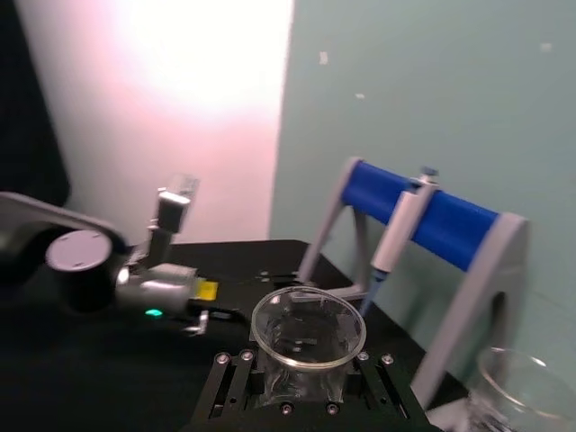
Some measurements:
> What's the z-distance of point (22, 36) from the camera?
Roughly 644 mm.
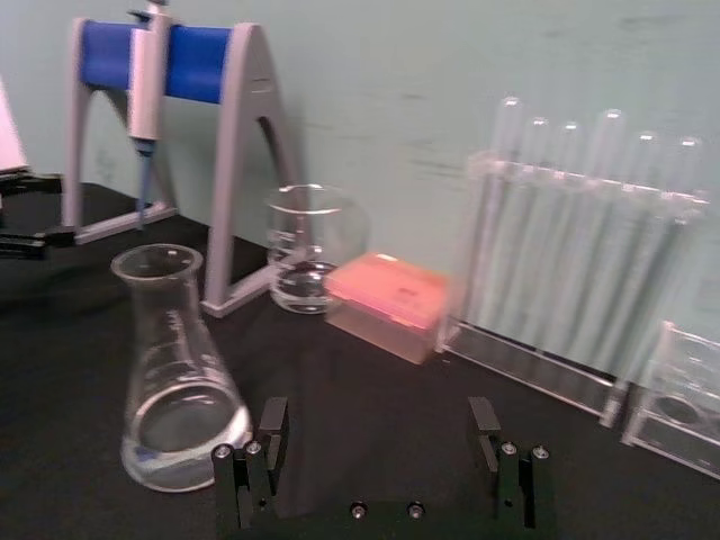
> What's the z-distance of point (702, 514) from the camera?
Roughly 286 mm.
